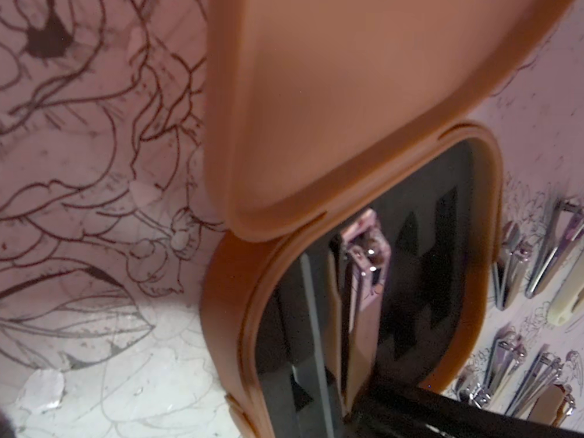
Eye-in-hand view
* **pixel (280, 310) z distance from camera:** 10cm
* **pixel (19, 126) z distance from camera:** 7cm
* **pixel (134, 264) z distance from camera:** 9cm
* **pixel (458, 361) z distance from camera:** 19cm
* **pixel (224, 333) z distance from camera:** 10cm
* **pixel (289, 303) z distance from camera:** 11cm
